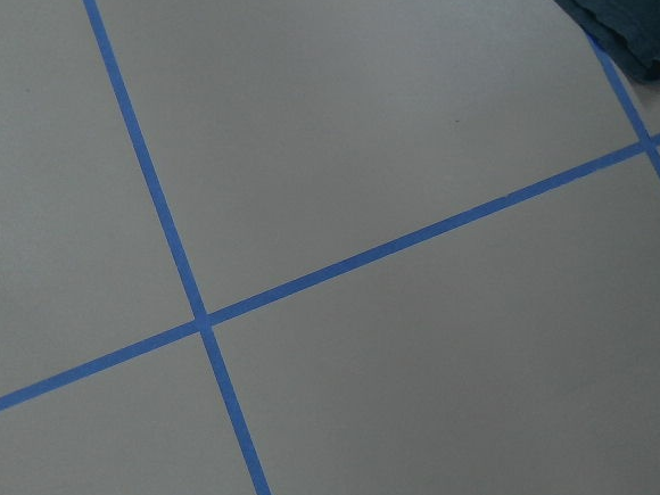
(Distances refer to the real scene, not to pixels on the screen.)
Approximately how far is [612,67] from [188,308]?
418mm

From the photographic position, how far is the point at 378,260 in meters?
0.434

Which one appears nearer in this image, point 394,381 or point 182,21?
point 394,381

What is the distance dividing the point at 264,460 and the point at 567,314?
26.6cm

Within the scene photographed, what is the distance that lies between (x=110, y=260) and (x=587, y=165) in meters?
0.405

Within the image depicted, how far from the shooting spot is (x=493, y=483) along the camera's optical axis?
0.406 meters

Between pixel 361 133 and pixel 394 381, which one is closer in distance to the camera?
pixel 394 381

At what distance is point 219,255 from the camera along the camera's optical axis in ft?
1.430

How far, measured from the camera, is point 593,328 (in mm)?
422

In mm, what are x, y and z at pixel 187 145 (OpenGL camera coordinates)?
(-121, 87, -450)

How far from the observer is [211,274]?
0.433 meters

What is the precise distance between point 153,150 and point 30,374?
0.670ft

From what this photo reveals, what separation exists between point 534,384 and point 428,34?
308 mm

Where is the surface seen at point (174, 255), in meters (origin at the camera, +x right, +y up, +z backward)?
(-0.127, -0.007, -0.436)

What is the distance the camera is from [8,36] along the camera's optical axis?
46.8 centimetres

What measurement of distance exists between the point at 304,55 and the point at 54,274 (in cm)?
27.9

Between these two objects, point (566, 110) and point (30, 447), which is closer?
point (30, 447)

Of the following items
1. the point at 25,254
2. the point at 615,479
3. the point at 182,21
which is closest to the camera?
the point at 615,479

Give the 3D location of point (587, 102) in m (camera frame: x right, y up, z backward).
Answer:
(0.223, 0.125, -0.451)

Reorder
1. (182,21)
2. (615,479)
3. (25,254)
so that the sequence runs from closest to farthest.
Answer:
(615,479)
(25,254)
(182,21)

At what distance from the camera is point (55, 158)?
45.0cm

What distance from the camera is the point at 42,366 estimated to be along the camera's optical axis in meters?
0.425

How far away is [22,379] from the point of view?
0.424 metres
